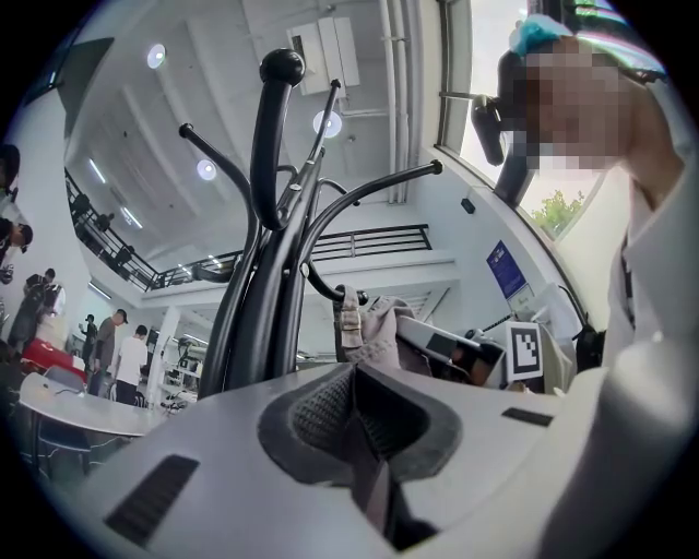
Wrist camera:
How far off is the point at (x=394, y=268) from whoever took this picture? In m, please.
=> 2.245 m.
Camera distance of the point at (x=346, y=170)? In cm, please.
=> 383.7 cm.
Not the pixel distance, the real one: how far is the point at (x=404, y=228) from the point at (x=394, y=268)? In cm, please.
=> 113.2 cm.
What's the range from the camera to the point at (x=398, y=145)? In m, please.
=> 2.669 m.
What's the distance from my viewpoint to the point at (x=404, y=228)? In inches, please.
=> 115.9 in.
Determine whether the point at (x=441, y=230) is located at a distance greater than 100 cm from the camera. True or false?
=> True.
